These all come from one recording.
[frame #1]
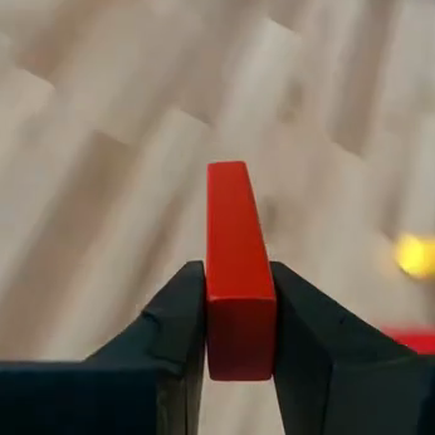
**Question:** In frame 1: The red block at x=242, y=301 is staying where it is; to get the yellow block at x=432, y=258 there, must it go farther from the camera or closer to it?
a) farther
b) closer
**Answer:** b

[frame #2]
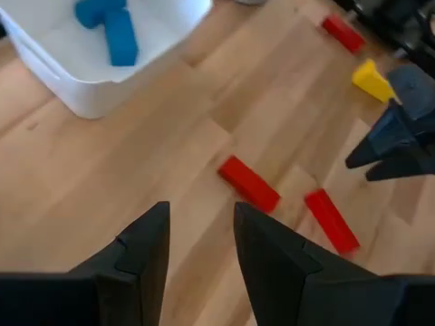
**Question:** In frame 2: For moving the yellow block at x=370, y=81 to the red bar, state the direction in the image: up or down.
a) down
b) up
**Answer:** a

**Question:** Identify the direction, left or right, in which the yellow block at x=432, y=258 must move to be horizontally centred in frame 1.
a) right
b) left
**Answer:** b

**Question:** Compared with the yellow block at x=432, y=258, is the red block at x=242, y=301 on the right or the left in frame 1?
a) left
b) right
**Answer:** a

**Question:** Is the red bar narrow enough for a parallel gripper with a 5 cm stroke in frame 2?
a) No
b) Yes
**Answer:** b

